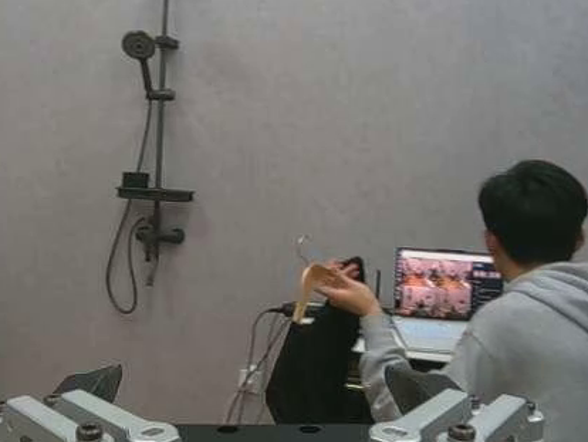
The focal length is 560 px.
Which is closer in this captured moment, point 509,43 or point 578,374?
point 578,374

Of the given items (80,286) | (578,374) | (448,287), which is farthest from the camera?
(80,286)

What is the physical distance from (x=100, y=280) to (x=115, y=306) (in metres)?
0.12

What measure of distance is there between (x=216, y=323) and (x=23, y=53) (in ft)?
4.28

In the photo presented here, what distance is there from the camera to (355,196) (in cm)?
204.0

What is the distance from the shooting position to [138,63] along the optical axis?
2066 mm

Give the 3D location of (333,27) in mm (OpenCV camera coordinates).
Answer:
(130, -668, 1990)

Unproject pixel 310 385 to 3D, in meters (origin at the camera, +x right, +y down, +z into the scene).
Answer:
(0.032, 0.335, 1.127)

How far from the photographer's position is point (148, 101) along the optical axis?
6.818ft

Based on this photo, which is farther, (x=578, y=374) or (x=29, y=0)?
(x=29, y=0)

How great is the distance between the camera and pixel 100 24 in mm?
2066

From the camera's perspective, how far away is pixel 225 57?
2035 mm

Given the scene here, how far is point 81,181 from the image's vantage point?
213.4 cm

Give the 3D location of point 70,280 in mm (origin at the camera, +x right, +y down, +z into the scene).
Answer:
(-912, 243, 2179)

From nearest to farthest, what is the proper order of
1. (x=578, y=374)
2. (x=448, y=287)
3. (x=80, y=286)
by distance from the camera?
1. (x=578, y=374)
2. (x=448, y=287)
3. (x=80, y=286)

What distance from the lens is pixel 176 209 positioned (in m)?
2.11

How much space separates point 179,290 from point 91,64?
0.93 metres

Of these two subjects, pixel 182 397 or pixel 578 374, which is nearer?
pixel 578 374

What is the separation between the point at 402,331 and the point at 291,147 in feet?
2.51

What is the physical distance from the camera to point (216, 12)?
2.02m

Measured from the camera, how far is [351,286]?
1.13m

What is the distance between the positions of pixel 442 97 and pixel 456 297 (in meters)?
0.68

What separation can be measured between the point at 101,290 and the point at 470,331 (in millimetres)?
1587
